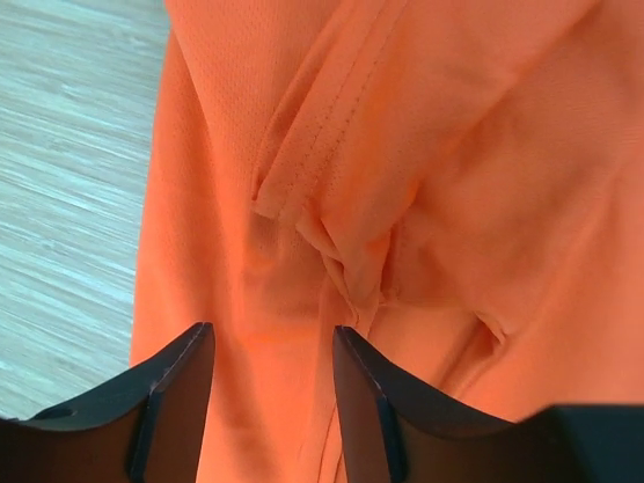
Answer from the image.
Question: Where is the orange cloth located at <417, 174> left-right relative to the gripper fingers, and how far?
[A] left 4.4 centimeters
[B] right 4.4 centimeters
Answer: B

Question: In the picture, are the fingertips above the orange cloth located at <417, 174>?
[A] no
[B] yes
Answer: A

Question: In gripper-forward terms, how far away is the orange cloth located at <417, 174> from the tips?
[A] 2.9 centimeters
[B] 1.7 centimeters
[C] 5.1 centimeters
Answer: A

